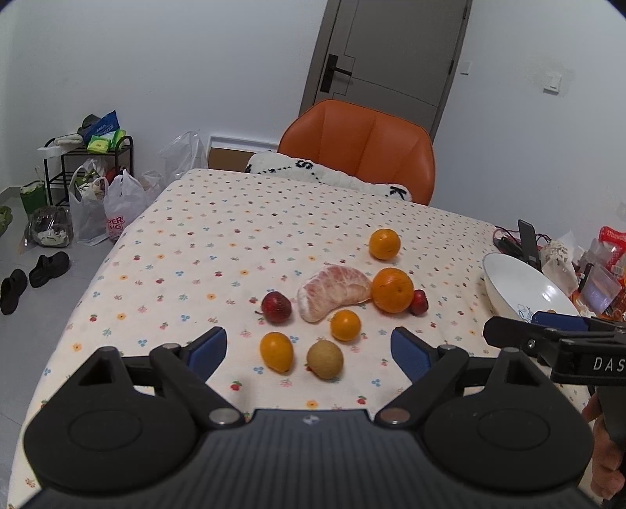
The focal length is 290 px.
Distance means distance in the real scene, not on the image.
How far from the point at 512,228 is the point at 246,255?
1.22 meters

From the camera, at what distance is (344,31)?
1255mm

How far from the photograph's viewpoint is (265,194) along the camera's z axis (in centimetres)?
45.1

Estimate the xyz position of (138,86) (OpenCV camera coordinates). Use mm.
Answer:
(-1020, -1038, 1270)

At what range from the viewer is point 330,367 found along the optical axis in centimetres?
19.3

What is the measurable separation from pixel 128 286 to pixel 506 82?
1670 mm

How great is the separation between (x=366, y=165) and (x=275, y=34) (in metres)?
1.09

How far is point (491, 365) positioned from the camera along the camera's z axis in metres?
0.08

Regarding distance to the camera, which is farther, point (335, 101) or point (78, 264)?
point (78, 264)

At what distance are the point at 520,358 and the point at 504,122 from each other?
1501 mm

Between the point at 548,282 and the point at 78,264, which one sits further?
the point at 78,264

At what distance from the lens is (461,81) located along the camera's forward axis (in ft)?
4.47

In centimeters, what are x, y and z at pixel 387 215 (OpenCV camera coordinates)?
(13.3, -8.0, 48.9)

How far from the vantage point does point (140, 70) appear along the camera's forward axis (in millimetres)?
1211

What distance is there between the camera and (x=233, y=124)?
1528 millimetres

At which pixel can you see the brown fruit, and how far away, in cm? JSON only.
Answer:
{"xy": [324, 358], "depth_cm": 19.4}

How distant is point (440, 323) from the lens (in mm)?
278

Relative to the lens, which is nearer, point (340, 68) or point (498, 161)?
point (498, 161)
